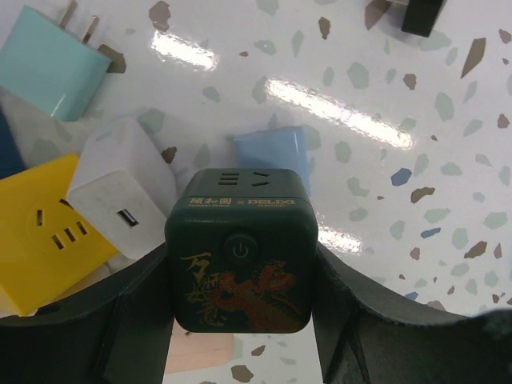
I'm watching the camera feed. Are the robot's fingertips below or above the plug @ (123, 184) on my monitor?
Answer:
Below
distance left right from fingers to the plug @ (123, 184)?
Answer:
Left 5 cm
